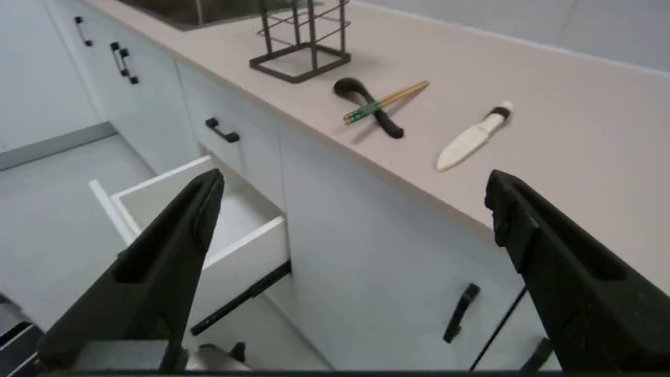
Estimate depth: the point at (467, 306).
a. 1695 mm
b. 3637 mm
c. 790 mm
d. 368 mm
d
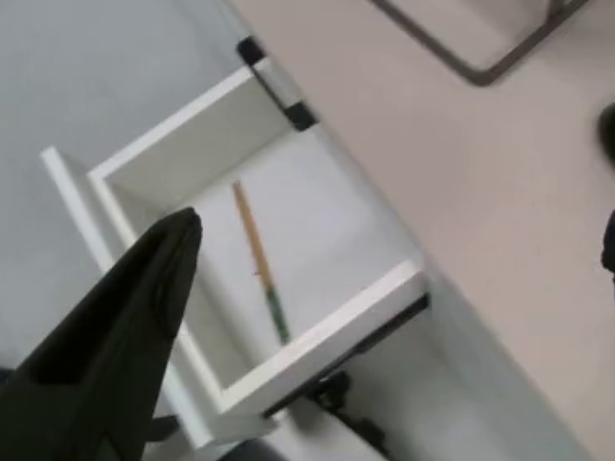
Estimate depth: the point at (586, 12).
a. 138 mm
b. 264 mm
b
